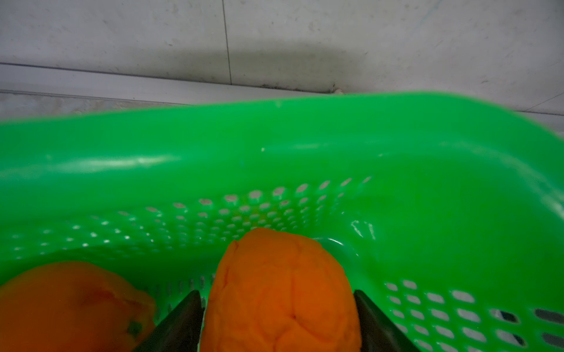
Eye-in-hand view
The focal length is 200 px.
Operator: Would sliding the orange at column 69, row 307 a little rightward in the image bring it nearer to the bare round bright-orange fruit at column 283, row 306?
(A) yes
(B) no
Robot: (A)
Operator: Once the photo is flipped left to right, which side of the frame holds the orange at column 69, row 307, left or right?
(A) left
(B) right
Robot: (B)
